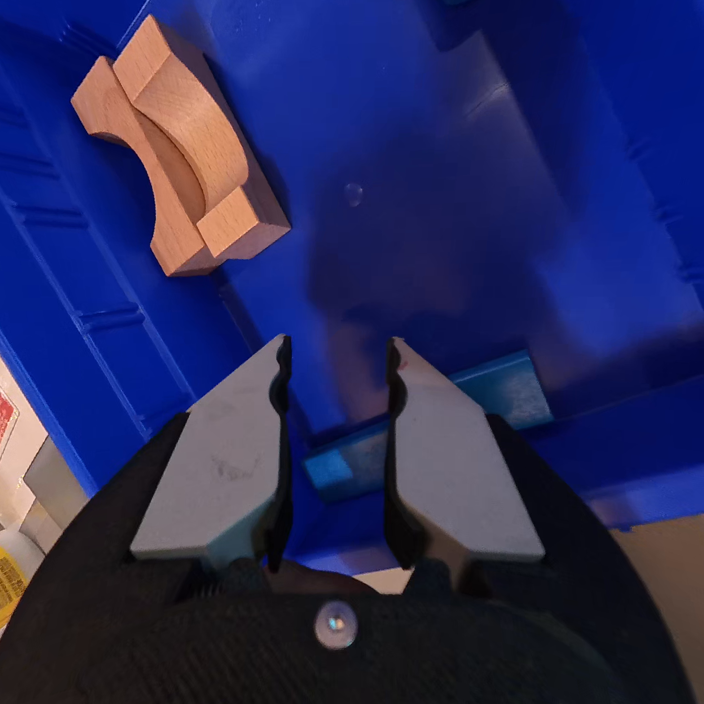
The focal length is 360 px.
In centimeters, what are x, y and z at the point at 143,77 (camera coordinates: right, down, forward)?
(-8.9, -11.5, 15.8)

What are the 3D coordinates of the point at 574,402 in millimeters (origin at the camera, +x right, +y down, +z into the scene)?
(94, 23, 157)

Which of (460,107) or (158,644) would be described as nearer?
(158,644)

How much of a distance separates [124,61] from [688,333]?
252 mm

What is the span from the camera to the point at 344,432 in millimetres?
197

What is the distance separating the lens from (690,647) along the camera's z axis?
0.535 ft

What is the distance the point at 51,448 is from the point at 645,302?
0.409m

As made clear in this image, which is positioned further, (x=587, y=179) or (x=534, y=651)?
(x=587, y=179)

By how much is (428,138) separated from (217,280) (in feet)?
0.414

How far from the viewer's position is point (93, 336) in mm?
140

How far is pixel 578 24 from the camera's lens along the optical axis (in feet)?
0.427

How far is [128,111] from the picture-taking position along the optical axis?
6.43 inches

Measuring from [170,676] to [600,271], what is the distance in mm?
171

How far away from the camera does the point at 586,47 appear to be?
132 millimetres

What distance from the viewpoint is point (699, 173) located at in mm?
109

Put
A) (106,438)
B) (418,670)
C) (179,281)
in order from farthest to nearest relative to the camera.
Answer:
(179,281)
(106,438)
(418,670)

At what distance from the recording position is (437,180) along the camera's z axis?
157mm
